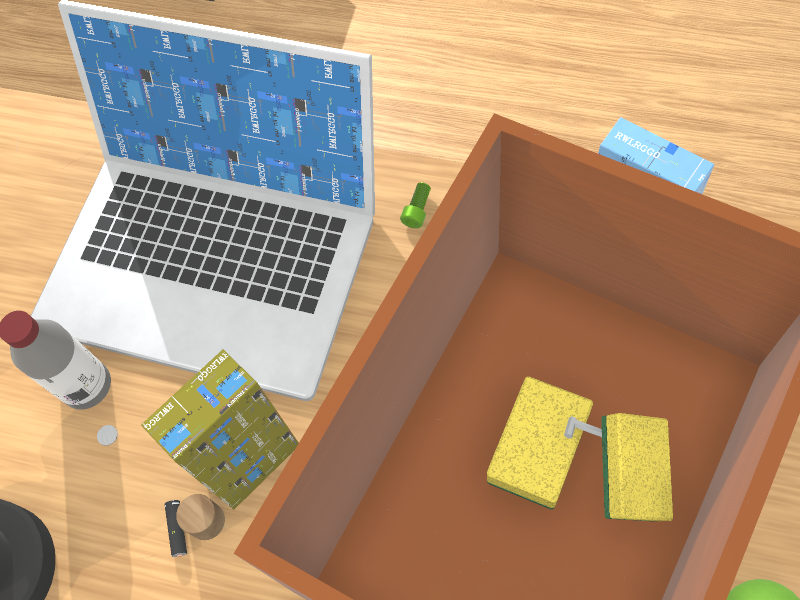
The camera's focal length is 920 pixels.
Prompt: Now find how far the bolt at (416, 207) is from the point at (595, 103). Give it in millimeters. Leave out the unit.
Response: 1009

Prompt: i need the depth for the laptop at (216, 196)
Give it in millimeters. Leave out the unit.
Response: 994

Prompt: I'm wondering how far the box at (223, 430) is from the battery at (175, 530). Give it in millimeters. Leave out the unit.
Response: 172

Prompt: So how far away from us is the bolt at (416, 207) in this picture? Give it in millimeters. Leave out the unit.
Response: 954

Prompt: distance from the point at (475, 425) to the laptop at (216, 196)? Give it in millimeters. Leave out the unit.
Response: 374

Prompt: what's the real distance the point at (111, 392) to the point at (632, 586)
Give it in millimeters. Leave out the unit.
Response: 530

